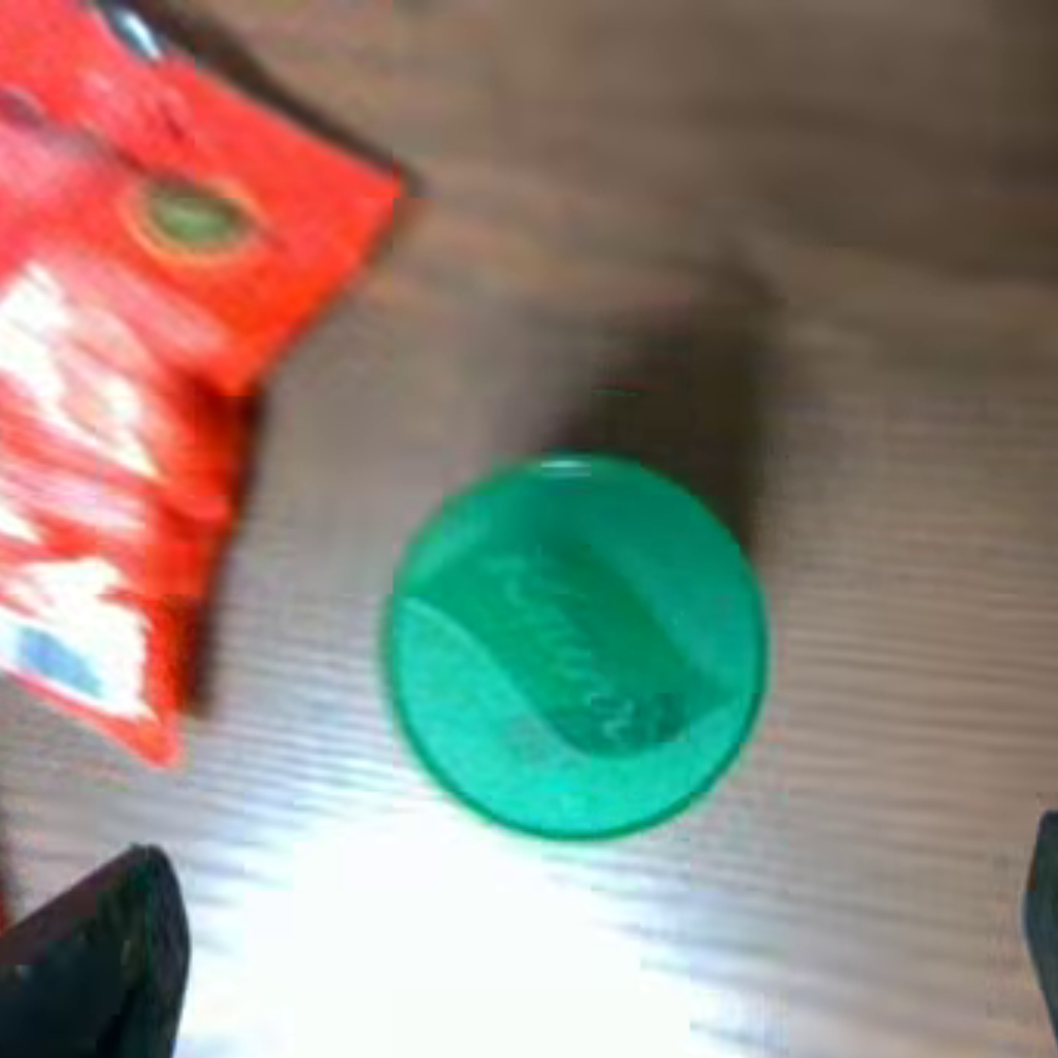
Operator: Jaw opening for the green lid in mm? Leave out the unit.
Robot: 62
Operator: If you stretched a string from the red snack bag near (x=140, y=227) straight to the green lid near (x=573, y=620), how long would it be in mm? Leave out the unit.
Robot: 136
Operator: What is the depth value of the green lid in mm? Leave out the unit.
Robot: 163
